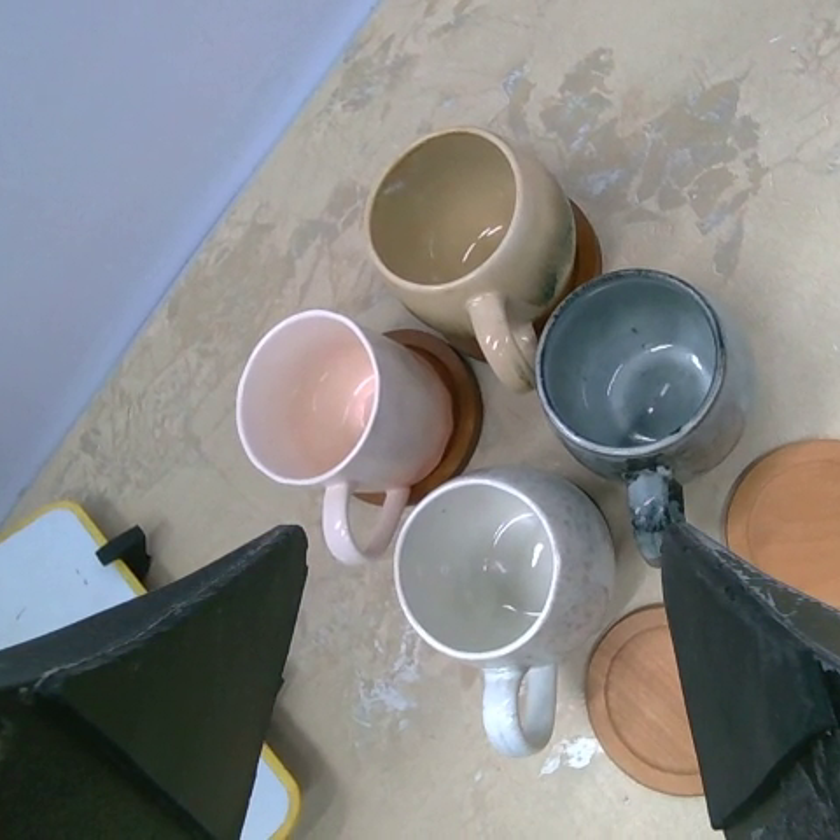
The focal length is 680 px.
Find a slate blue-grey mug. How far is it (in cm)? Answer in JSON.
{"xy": [644, 377], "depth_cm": 35.6}
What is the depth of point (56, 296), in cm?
49.7
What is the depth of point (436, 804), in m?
0.375
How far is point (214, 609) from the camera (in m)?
0.102
